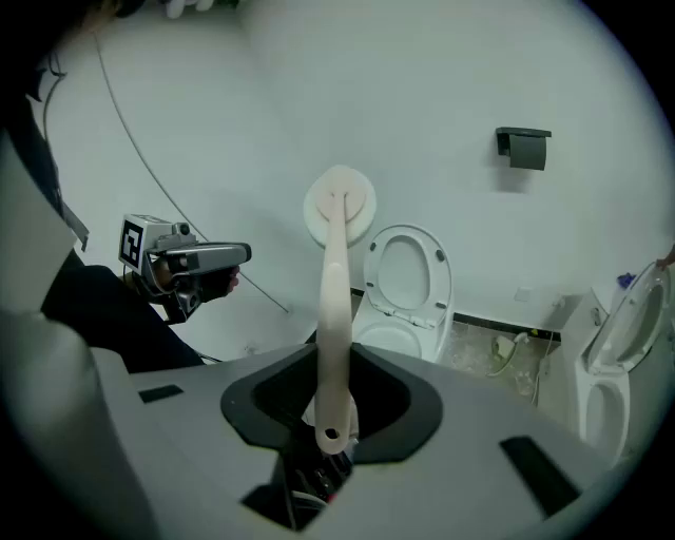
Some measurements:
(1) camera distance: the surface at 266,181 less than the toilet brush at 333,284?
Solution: nope
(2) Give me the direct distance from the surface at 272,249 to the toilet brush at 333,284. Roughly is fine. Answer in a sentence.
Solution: distance from the surface at 272,249 to the toilet brush at 333,284 is roughly 34 inches
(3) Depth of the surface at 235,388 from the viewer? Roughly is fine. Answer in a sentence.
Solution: The distance from the camera to the surface at 235,388 is 2 inches.
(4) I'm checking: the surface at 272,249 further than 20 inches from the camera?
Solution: yep
